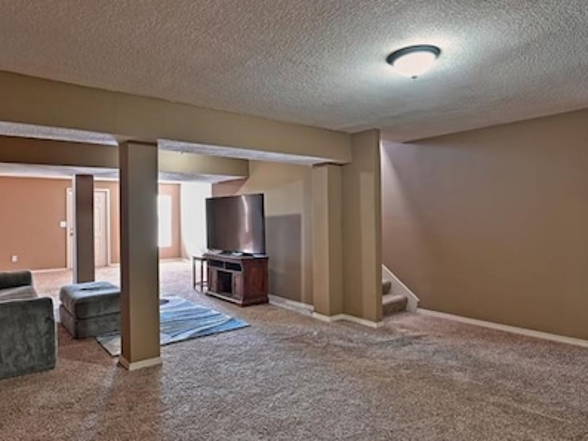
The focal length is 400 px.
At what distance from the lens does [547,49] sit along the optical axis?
2577 millimetres

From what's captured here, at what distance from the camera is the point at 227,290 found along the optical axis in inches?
241

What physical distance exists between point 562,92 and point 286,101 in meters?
2.23

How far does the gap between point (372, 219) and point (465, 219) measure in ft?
3.75

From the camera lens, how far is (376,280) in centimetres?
471

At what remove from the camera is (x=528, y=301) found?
14.9ft

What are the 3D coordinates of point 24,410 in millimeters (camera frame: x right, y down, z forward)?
(-1784, 1255, 2480)

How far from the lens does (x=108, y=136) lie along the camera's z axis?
10.0 ft

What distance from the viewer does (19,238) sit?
26.2 feet

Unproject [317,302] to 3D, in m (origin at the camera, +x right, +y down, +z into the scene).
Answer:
(0.26, 1.03, 5.10)

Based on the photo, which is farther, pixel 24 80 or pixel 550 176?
pixel 550 176

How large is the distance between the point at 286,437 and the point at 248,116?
2.76 metres

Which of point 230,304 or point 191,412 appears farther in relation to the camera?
point 230,304

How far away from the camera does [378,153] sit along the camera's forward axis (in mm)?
4709

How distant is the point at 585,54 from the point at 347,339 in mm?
2987

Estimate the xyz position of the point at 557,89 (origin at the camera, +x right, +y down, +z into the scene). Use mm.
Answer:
(2051, -1038, 3412)

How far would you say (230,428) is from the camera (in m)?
2.39

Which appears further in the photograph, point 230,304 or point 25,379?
point 230,304

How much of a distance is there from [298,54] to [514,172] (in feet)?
10.4

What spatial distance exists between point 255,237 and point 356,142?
1.93m

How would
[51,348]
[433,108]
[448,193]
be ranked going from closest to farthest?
[51,348] < [433,108] < [448,193]

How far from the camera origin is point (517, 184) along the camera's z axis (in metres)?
4.57

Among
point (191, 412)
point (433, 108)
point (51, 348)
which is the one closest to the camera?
point (191, 412)
